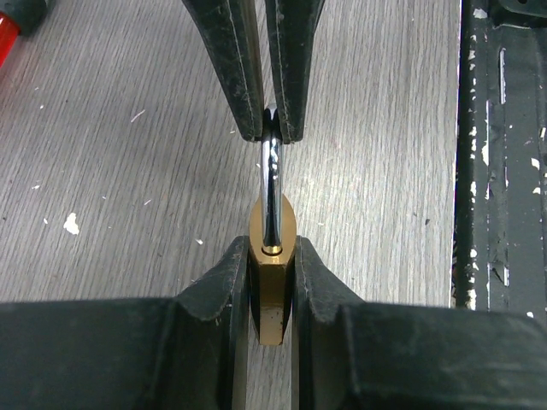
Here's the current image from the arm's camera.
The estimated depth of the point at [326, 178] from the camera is 17.7 centimetres.
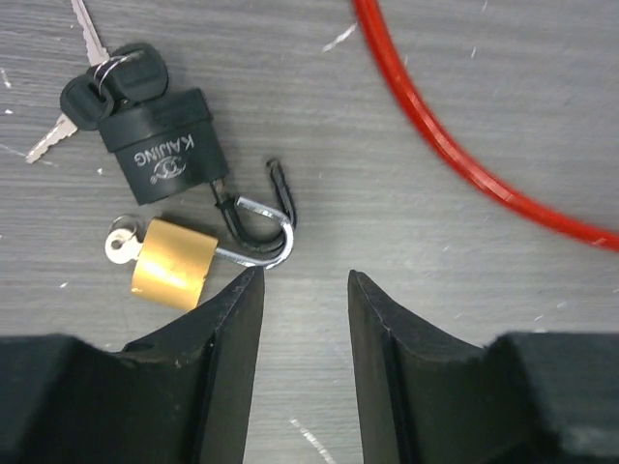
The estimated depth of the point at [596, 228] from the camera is 25.3 centimetres.
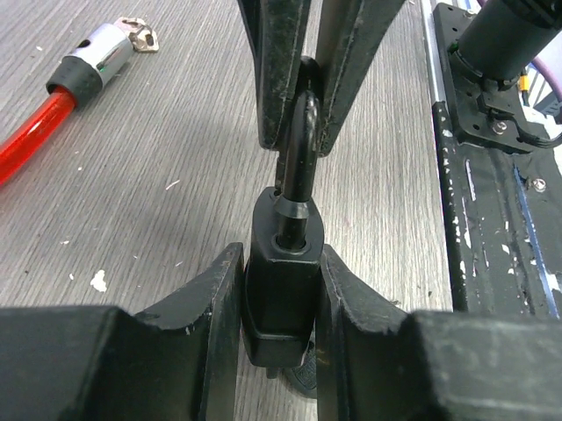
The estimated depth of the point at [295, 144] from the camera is 9.1 centimetres.
